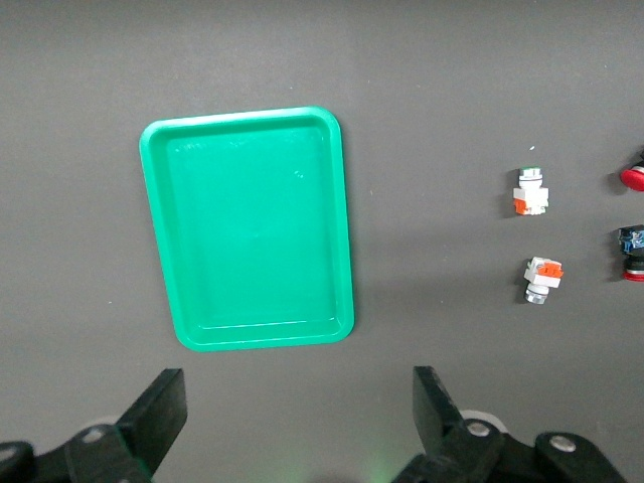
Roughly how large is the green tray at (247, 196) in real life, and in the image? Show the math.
True span ≈ 32.8 cm
Opposite edges: (238, 114), (257, 347)
Span in pixels = √((257 − 238)² + (347 − 114)²) = 234 px
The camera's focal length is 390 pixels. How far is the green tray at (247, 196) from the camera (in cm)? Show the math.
Distance from the camera = focal length × true span ÷ span in pixels = 390 × 32.8 ÷ 234 = 54.7 cm
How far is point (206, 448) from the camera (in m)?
0.657
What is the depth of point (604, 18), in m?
0.488
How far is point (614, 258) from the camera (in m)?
0.568
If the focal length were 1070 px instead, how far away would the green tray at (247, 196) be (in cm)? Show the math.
Distance from the camera = focal length × true span ÷ span in pixels = 1070 × 32.8 ÷ 234 = 150.0 cm
